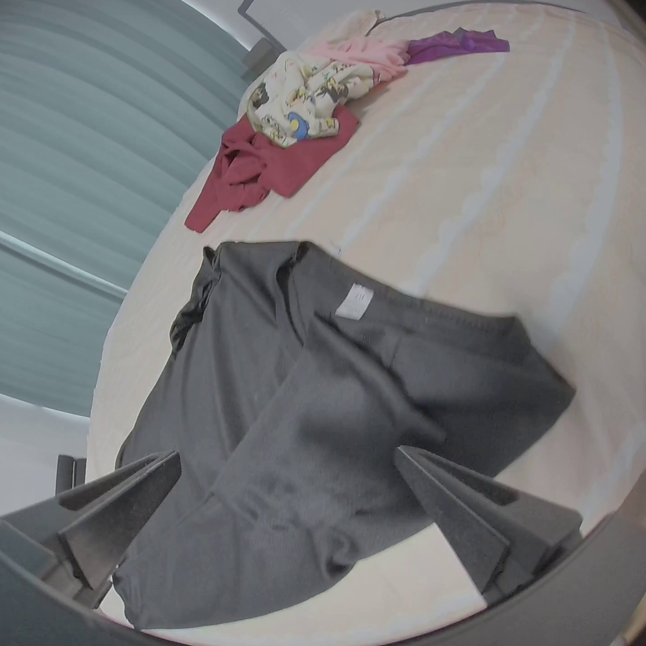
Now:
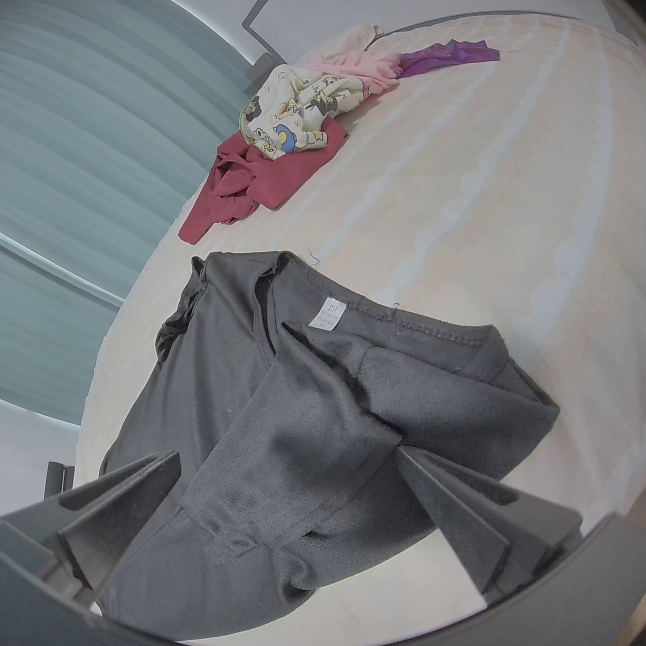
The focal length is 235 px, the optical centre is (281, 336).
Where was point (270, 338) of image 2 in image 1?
[295, 325]
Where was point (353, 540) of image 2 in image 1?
[395, 513]
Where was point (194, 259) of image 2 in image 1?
[206, 248]
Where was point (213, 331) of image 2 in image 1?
[232, 321]
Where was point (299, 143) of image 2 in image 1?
[312, 131]
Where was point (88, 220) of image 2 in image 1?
[87, 213]
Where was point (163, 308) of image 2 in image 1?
[171, 297]
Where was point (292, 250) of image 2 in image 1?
[313, 239]
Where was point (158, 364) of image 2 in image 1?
[173, 354]
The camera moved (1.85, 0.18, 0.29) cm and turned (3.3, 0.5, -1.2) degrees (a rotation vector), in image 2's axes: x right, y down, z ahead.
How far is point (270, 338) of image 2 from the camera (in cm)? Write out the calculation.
Same point in image 1: (295, 325)
Lens distortion: small
Without the rotation = (295, 325) rotated by (-3.3, -0.5, 1.2) degrees = (293, 339)
Shift in x = 293 - 270 = 23 px
Pixels from centre = 293 - 281 = 12 px
Depth = (focal length × move right - pixels from centre × move ahead) / shift = (235 × 1.85 - 12 × 0.29) / 23 = (434.75 - 3.48) / 23 = 431.27 / 23 = 18.8 cm
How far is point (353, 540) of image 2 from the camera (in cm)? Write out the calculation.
Same point in image 1: (395, 513)
Lens distortion: too large to triangulate
Estimated depth ≈ 8.6 cm
